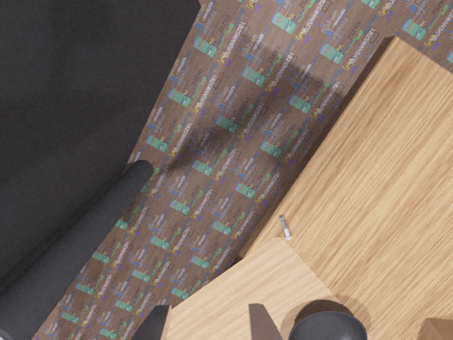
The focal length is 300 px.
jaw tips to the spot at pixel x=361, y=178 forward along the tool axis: 10 inches
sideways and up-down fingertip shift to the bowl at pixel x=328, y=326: Right: 6 inches, down: 10 inches
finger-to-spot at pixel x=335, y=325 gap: 16 inches
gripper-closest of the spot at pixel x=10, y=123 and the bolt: The bolt
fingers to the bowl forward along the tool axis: 10 inches
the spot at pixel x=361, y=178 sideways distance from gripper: Right: 7 inches
